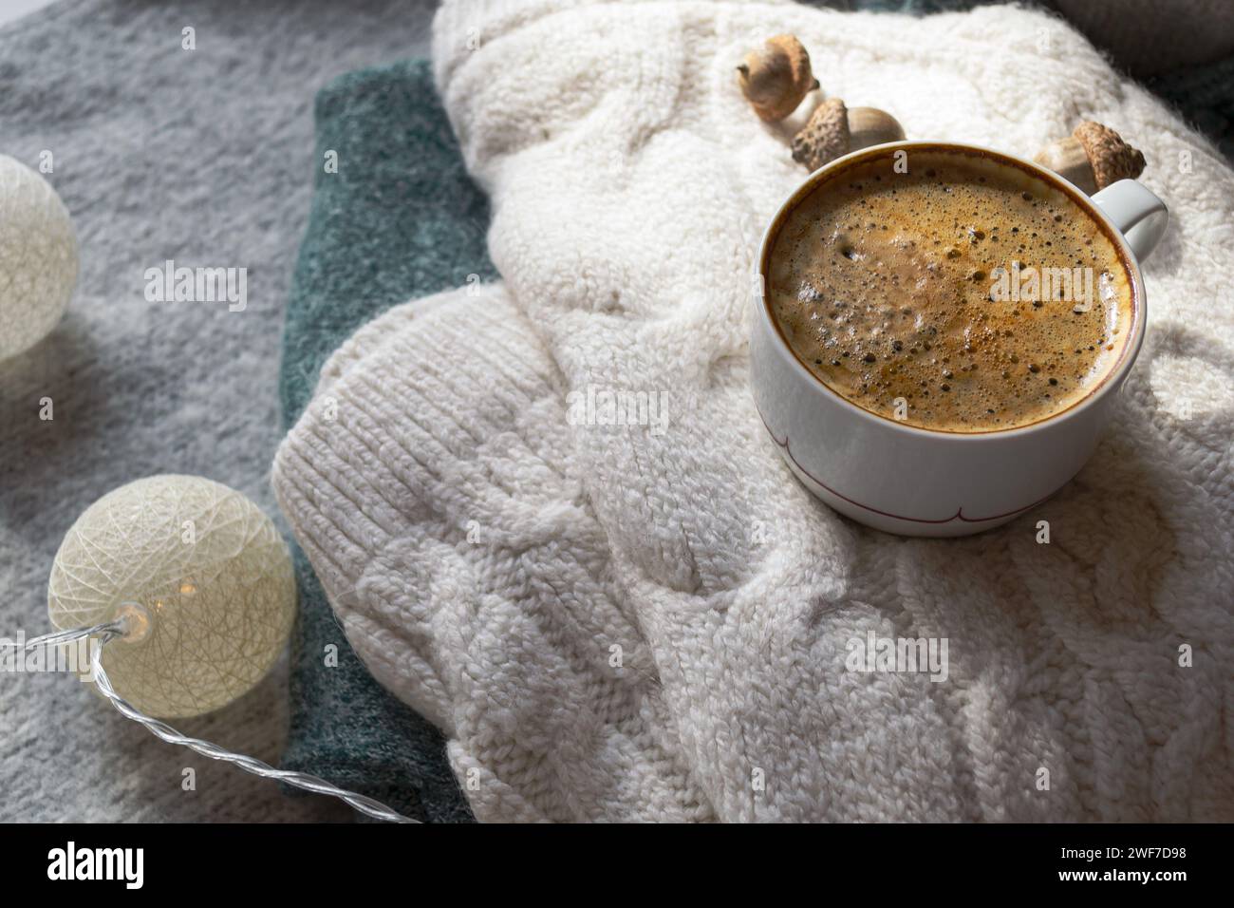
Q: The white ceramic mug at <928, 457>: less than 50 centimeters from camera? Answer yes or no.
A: yes
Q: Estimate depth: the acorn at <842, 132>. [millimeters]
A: about 466 millimeters
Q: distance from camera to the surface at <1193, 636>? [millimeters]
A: about 409 millimeters
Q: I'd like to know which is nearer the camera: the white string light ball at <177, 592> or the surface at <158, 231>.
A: the white string light ball at <177, 592>
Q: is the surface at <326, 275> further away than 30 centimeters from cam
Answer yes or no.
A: yes
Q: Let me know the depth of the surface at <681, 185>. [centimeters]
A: about 47.2 centimeters
